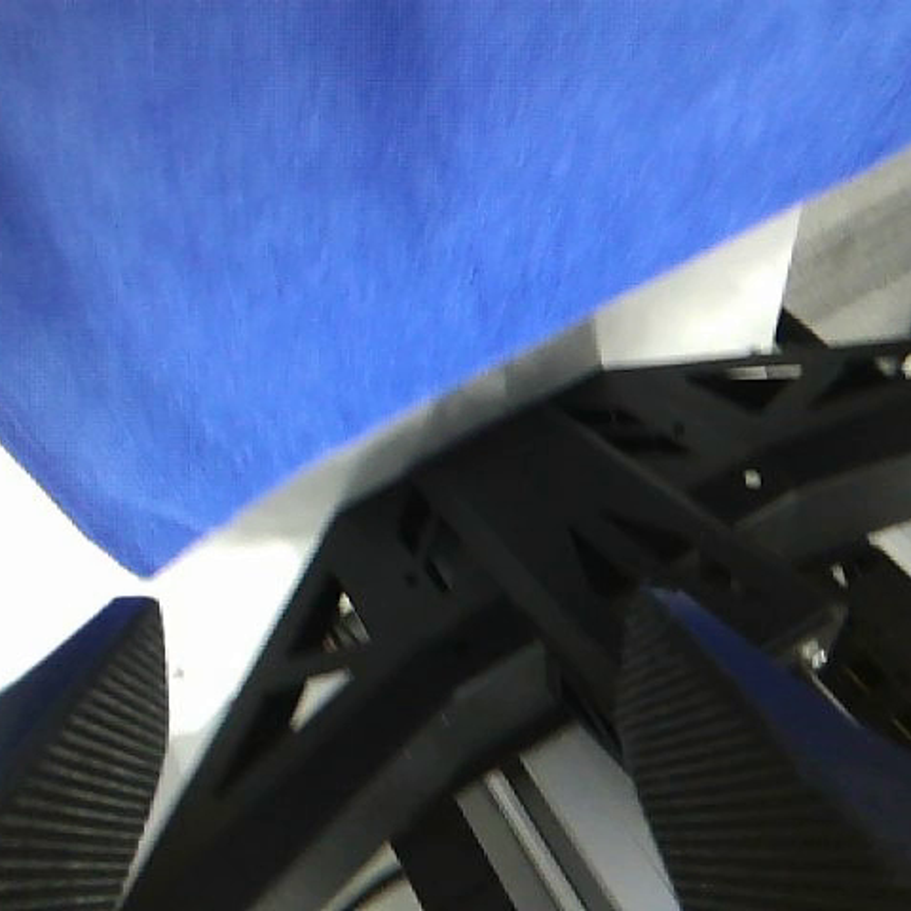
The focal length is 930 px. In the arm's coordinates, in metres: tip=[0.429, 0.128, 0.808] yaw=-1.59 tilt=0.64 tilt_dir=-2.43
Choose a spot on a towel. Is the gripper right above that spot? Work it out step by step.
Towel: pixel (357, 211)
Where the gripper would land: (207, 319)
Error right in the image ≈ 0.030 m
Error up in the image ≈ 0.014 m
Image right, in the arm's axes = (cos(yaw), sin(yaw)) = (cos(-1.59), sin(-1.59)) = (-0.019, -1.000)
Image up, in the arm's axes = (-sin(yaw), cos(yaw)) = (1.000, -0.019)
Move = error right × image right + error up × image up = 0.030 × (-0.019, -1.000) + 0.014 × (1.000, -0.019) = (0.013, -0.030) m
Goal = tip + move = (0.429, 0.128) + (0.013, -0.030) = (0.442, 0.098) m
Distance to move = √(0.013² + (-0.030)²) = 0.033 m
Lined up (within 0.02 m)? 0.033 ≥ 0.02, so no
